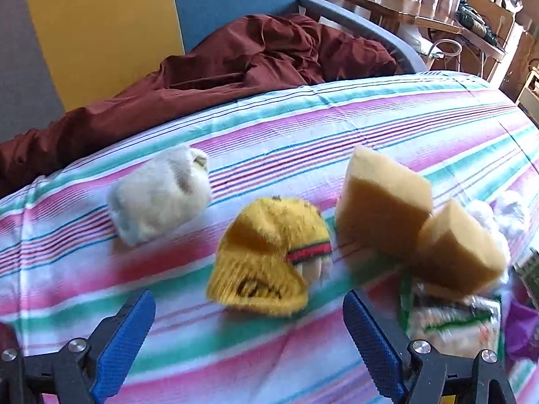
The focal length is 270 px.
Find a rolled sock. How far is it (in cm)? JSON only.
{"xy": [158, 199], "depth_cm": 16.2}
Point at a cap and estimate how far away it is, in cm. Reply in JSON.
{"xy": [267, 255], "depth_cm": 13.5}
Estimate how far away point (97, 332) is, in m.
0.074
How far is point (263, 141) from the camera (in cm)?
23.7
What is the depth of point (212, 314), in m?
0.161
